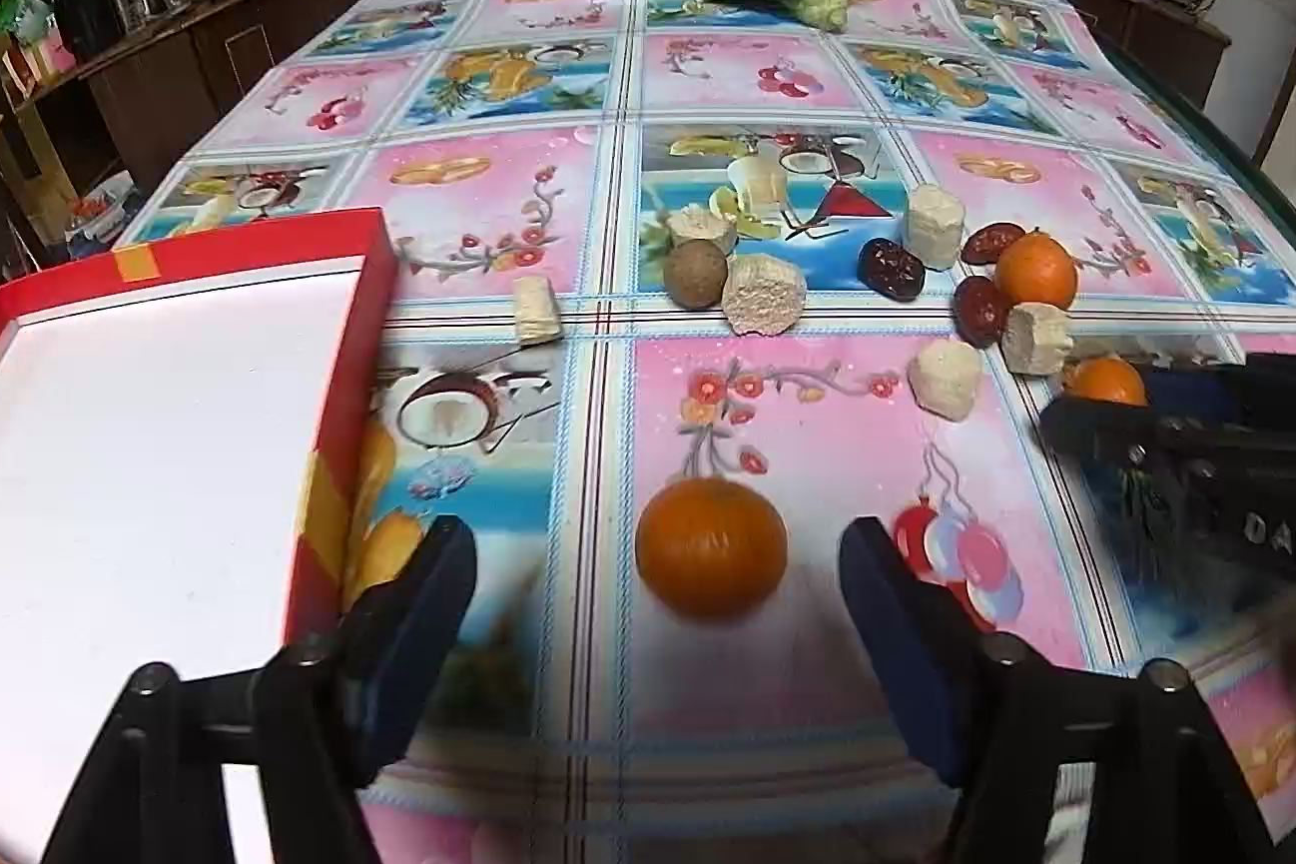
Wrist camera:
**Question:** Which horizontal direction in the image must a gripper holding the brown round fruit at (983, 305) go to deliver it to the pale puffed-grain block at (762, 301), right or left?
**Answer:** Left.

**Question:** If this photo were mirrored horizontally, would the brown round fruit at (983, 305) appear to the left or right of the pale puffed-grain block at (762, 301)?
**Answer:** Left.

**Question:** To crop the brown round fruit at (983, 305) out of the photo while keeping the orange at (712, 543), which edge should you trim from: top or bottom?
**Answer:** Top.

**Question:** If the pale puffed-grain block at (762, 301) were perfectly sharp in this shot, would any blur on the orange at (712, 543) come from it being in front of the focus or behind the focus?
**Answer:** In front of the focus.

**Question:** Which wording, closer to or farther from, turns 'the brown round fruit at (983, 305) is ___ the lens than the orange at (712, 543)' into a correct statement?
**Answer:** Farther from.

